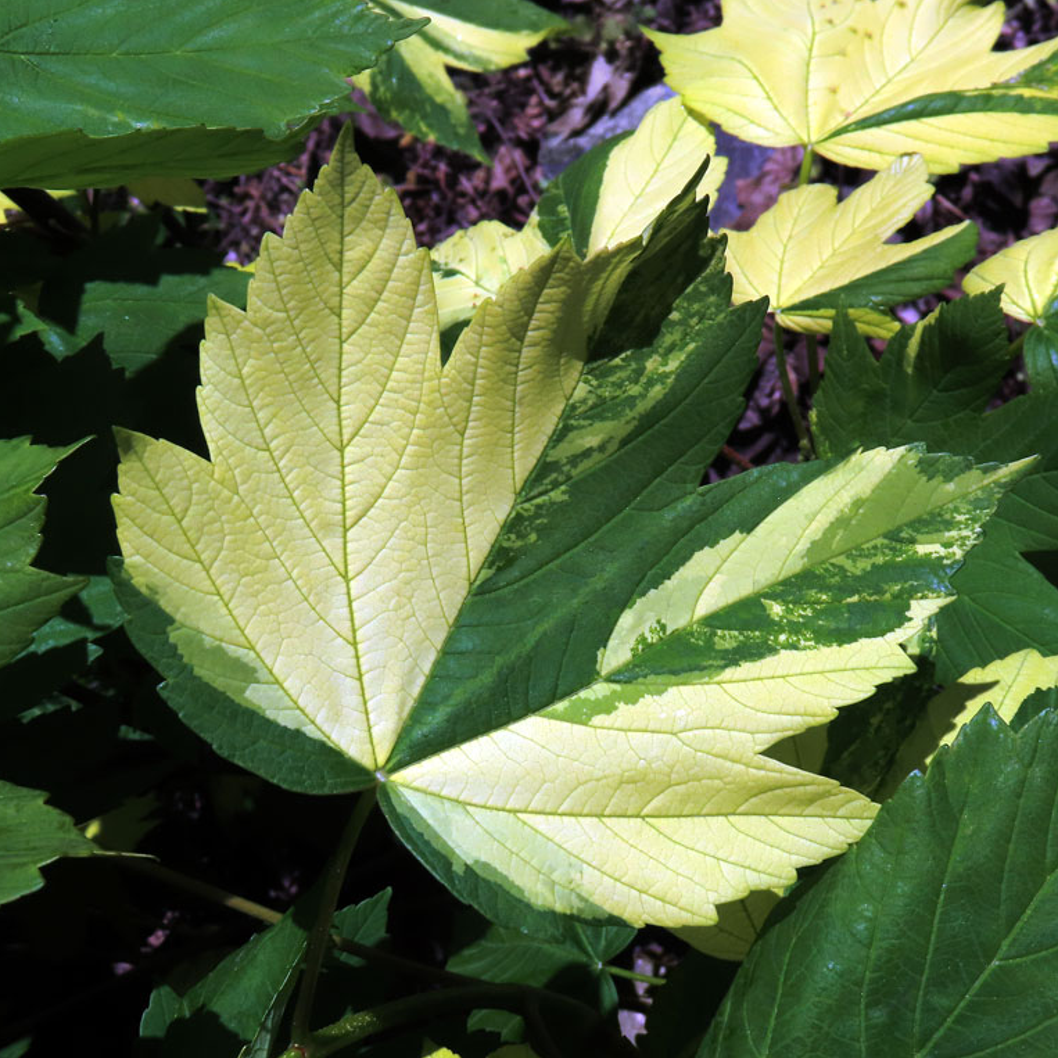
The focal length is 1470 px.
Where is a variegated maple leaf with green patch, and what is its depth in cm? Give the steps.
Position in the image: (520, 570)
Edges: (121, 437), (874, 810)
Span in the image = √((874 - 121)² + (810 - 437)²) = 840 px
True span ≈ 12.8 cm
Depth = focal length · true span / span in the image = 1470 · 12.8 / 840 = 22.4 cm
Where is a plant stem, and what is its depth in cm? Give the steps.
Position in the image: (326, 914)
Edges: (293, 1040), (362, 791)
Span in the image = √((362 - 293)² + (1040 - 791)²) = 258 px
True span ≈ 4.1 cm
Depth = focal length · true span / span in the image = 1470 · 4.1 / 258 = 23.4 cm
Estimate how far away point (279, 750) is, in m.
0.230
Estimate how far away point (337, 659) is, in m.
0.232
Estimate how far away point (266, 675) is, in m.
0.229
